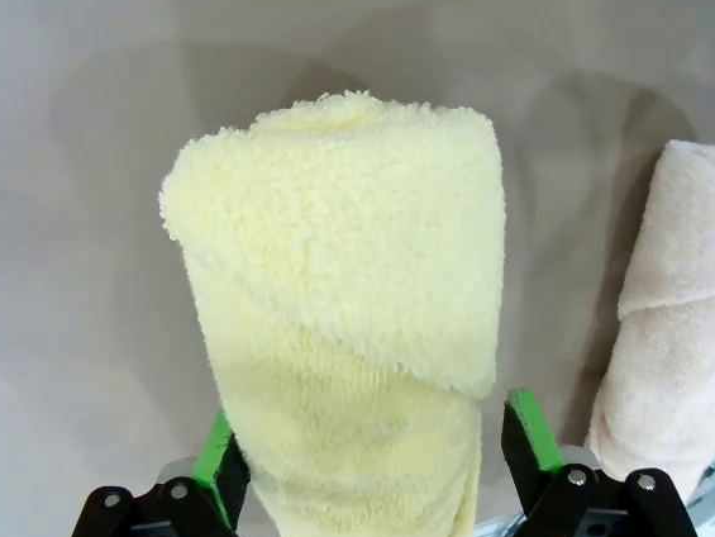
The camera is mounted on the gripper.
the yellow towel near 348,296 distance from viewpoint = 8 cm
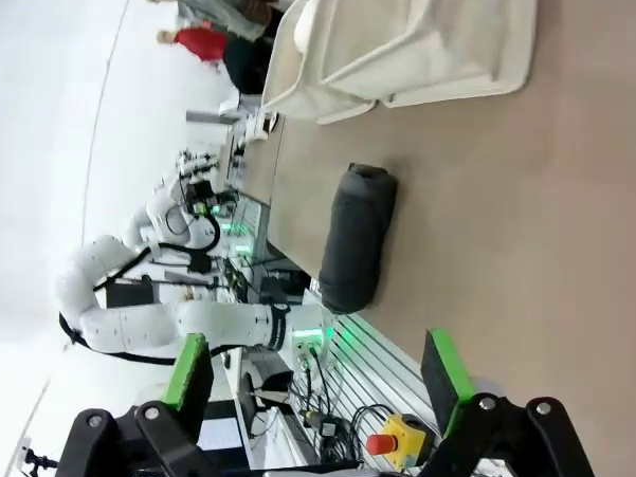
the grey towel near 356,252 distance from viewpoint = 50 cm
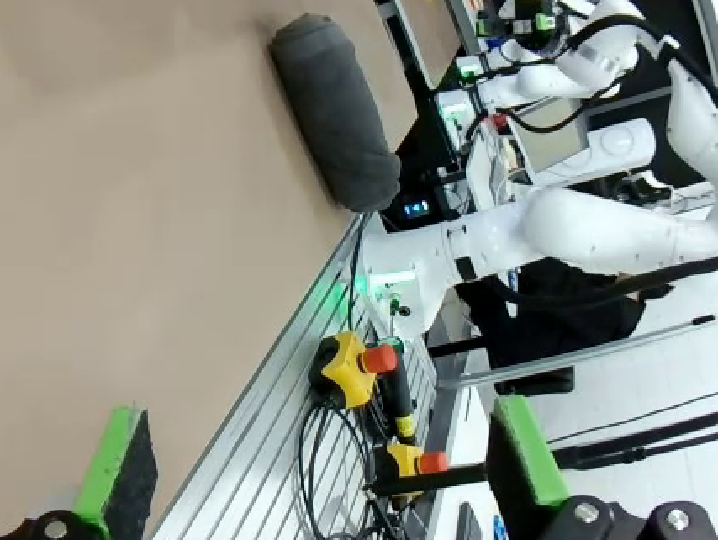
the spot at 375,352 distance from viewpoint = 81 cm
